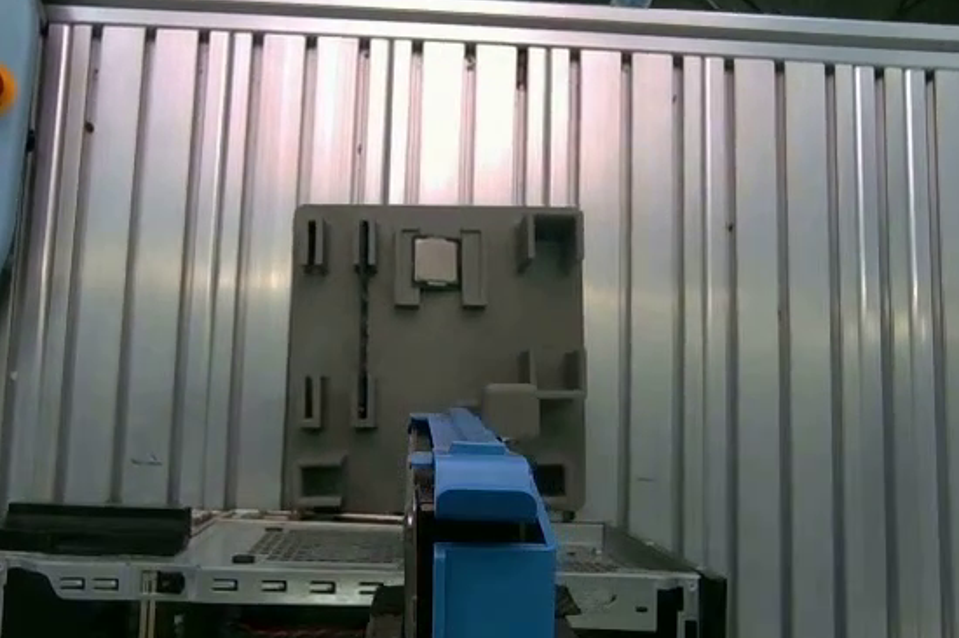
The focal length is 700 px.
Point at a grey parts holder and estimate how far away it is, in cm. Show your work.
Position in the image: (422, 307)
Edge pixels: (290, 359), (584, 359)
Size in the image = 584 - 290 = 294 px
Actual size ~ 20.3 cm
Depth = focal length * actual size / size in the image = 700 * 20.3 / 294 = 48.3 cm
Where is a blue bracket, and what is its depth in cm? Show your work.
Position in the image: (492, 588)
Edge pixels: (433, 561), (554, 550)
Size in the image = sqrt((554 - 433)**2 + (561 - 550)**2) = 121 px
Actual size ~ 2.0 cm
Depth = focal length * actual size / size in the image = 700 * 2.0 / 121 = 11.6 cm
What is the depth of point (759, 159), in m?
0.522
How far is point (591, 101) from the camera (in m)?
0.521
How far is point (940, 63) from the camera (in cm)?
53.3
